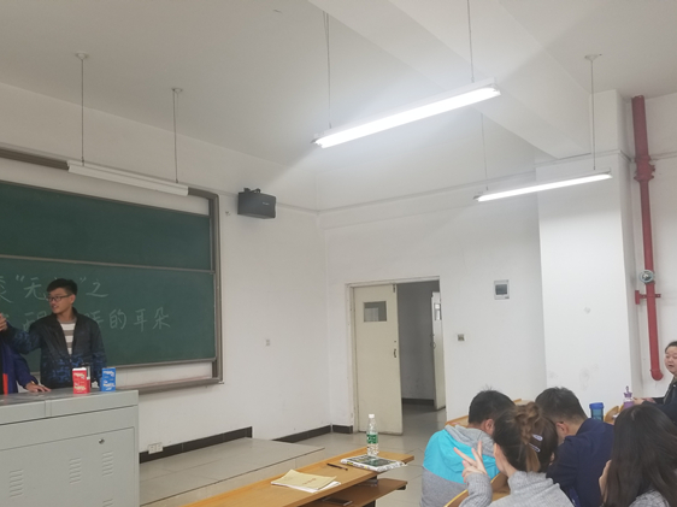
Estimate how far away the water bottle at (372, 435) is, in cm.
313.7
